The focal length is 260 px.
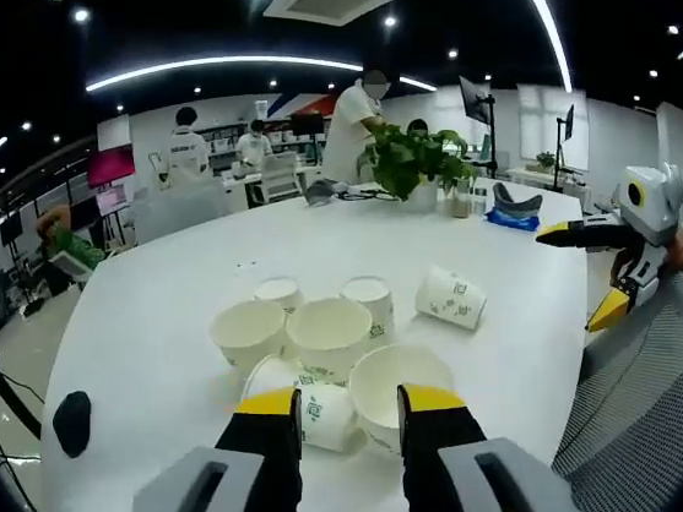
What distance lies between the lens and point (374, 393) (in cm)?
16.9

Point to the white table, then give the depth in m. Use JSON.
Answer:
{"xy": [157, 328], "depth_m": 0.349}

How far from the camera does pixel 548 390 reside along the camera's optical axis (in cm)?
18.7

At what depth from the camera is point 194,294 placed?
450 millimetres

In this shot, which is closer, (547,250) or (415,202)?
(547,250)

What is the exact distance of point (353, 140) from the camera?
1489 millimetres

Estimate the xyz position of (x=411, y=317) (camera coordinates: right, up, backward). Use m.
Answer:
(0.097, -0.086, -0.345)

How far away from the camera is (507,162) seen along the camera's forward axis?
401.0cm

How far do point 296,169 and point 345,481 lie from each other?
3297 millimetres

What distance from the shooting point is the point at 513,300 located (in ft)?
1.140

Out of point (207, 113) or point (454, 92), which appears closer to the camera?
point (207, 113)

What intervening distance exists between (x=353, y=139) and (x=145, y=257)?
1298 millimetres

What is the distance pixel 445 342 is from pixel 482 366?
6.0 cm

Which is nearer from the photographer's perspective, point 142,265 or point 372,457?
point 372,457

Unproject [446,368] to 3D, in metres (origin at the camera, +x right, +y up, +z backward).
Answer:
(0.074, -0.078, -0.159)

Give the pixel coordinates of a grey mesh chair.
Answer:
(648, 401)

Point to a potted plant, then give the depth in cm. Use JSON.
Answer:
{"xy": [415, 157], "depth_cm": 71.6}

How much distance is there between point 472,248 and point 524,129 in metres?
5.598

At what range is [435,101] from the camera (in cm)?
512.9

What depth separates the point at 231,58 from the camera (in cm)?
267.6
